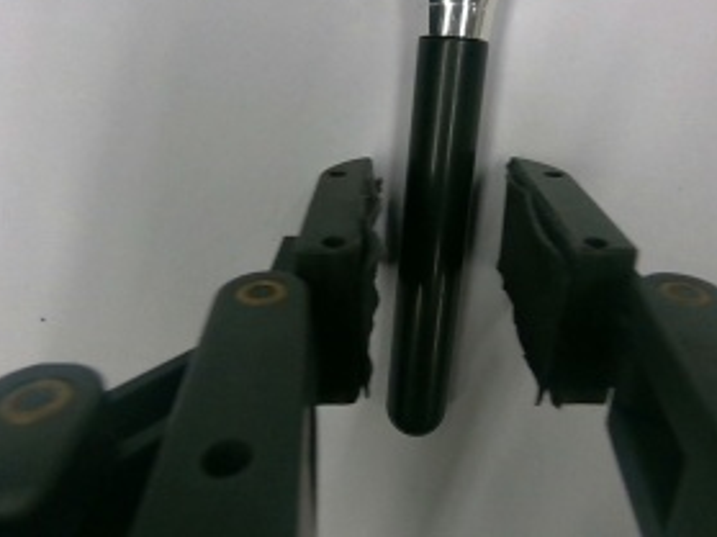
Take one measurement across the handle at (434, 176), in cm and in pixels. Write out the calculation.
True span ≈ 1.2 cm
Edge pixels: (406, 174), (477, 180)
Apparent span = √((477 - 406)² + (180 - 174)²) = 71 px
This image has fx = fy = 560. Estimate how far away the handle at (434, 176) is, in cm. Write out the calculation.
Distance = focal length · true span / apparent span = 560 · 1.2 / 71 = 9.5 cm
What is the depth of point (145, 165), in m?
0.112
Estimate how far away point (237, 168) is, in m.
0.112
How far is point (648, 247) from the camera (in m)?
0.113
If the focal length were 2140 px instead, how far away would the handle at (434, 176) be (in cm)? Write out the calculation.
Distance = focal length · true span / apparent span = 2140 · 1.2 / 71 = 36.2 cm
